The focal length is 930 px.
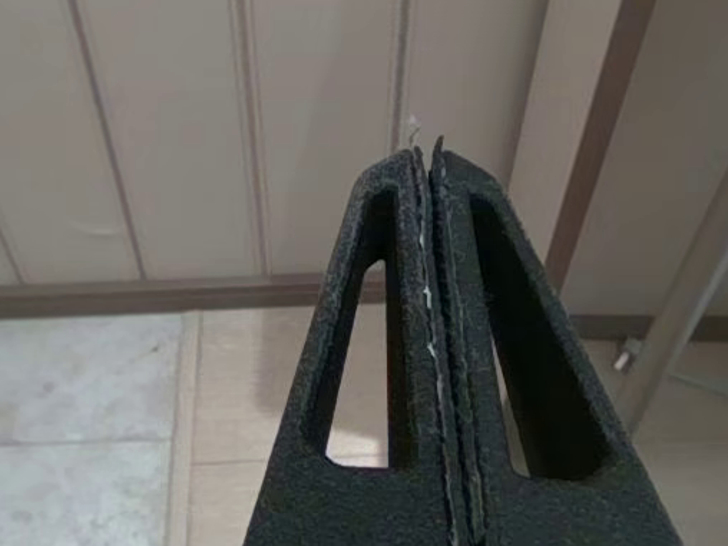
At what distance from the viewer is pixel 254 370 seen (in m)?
0.96

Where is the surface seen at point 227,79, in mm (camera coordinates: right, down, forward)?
(-117, -160, 764)

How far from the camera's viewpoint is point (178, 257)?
0.96 meters

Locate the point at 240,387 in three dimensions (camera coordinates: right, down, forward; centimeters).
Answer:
(-13.0, 11.6, 94.8)

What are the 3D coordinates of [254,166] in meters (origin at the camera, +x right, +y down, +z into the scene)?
(-0.105, -0.096, 0.850)

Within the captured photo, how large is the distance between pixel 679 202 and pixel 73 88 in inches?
21.29

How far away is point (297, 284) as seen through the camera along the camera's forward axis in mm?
995

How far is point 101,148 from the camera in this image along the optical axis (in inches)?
32.43

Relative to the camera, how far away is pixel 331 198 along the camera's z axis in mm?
894

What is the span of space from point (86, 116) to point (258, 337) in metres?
0.30

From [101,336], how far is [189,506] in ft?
0.71

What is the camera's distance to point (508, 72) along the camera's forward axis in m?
0.77

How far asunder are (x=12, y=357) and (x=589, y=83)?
0.67 m

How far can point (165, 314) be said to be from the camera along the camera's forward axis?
39.29 inches

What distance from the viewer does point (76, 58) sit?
0.74m

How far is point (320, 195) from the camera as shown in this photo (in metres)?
0.89
